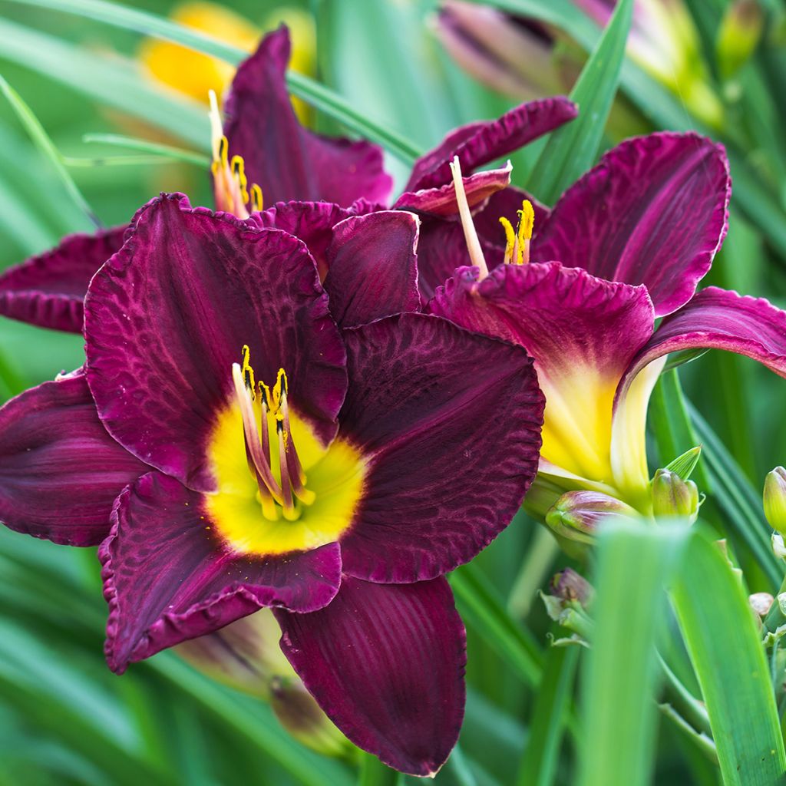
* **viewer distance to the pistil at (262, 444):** 333 mm
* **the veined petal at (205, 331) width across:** 55 mm
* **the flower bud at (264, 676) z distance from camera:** 349 mm
